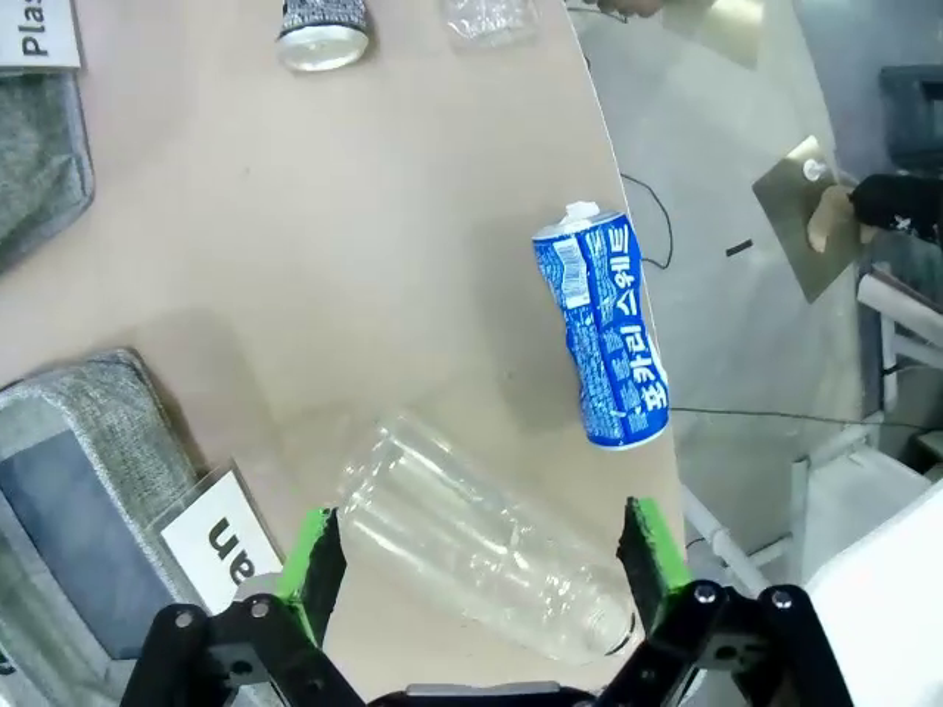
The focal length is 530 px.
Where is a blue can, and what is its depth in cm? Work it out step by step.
Position in the image: (603, 329)
Edge pixels: (574, 205), (641, 442)
Size in the image = √((641 - 574)² + (442 - 205)²) = 246 px
True size ≈ 13.5 cm
Distance from the camera = focal length × true size / size in the image = 530 × 13.5 / 246 = 29.1 cm
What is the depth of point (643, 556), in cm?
11.5
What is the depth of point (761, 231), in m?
1.206
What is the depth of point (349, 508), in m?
0.329
